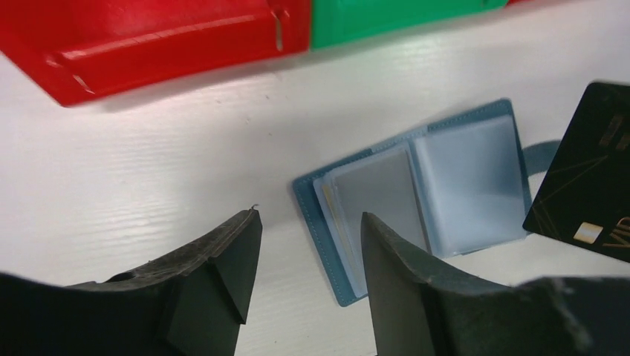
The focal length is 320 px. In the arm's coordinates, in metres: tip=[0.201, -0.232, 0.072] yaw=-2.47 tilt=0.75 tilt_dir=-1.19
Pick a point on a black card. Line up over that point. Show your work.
Black card: at (590, 185)
Spot straight below the gripper: (288, 191)
Error right in the picture ≈ 0.164 m
Error up in the picture ≈ 0.009 m
Picture right, in the arm's axes = (cos(yaw), sin(yaw)) = (cos(-2.47), sin(-2.47)) = (-0.783, -0.622)
Picture up, in the arm's axes = (-sin(yaw), cos(yaw)) = (0.622, -0.783)
Move = error right · picture right + error up · picture up = 0.164 · (-0.783, -0.622) + 0.009 · (0.622, -0.783) = (-0.123, -0.109) m
Target = tip + move = (0.201, -0.232) + (-0.123, -0.109) = (0.078, -0.341) m
Length of the move = √((-0.123)² + (-0.109)²) = 0.164 m
Lined up already (within 0.02 m)? 0.164 ≥ 0.02, so no
